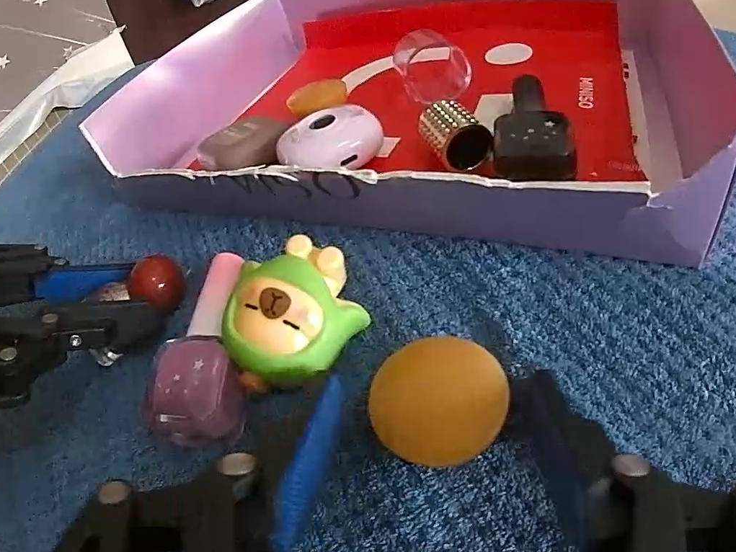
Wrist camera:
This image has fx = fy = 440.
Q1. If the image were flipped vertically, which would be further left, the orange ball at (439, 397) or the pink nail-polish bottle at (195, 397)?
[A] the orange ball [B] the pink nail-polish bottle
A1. B

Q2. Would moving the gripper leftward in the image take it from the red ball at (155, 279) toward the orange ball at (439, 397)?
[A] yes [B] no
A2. B

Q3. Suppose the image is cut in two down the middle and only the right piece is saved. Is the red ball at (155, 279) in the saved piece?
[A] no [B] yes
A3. A

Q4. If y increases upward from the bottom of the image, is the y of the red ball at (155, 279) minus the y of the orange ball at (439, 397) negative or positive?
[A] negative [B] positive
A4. B

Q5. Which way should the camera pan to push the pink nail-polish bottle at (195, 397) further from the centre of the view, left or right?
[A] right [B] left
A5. A

